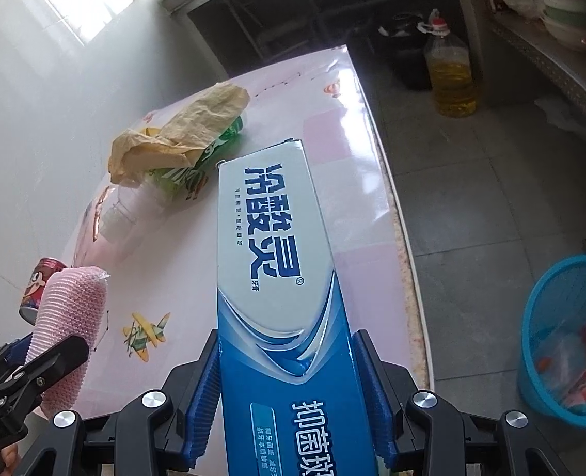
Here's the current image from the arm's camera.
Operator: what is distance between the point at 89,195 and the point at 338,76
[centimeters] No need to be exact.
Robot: 53cm.
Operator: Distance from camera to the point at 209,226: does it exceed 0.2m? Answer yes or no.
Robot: Yes.
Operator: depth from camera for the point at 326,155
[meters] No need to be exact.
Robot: 0.26m.
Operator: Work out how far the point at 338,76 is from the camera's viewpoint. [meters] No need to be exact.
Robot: 0.36m.
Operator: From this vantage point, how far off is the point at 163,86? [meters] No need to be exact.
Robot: 0.86m.
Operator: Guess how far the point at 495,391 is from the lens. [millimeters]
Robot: 426mm.
